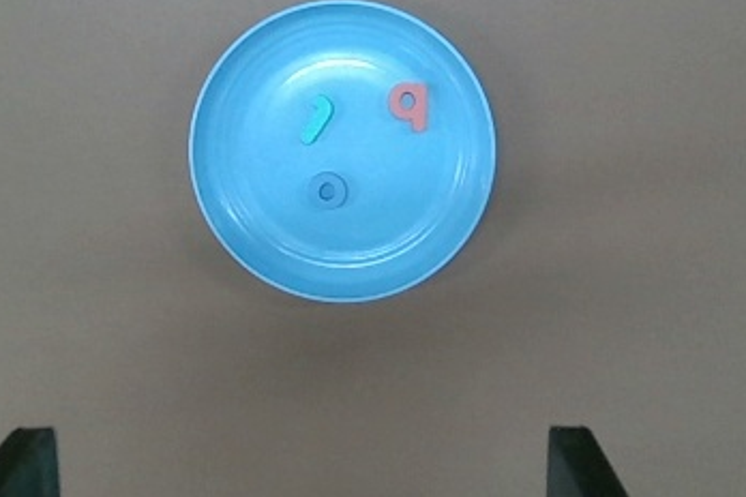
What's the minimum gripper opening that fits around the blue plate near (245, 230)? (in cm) 19.7 centimetres
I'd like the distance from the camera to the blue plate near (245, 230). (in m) 0.551 metres
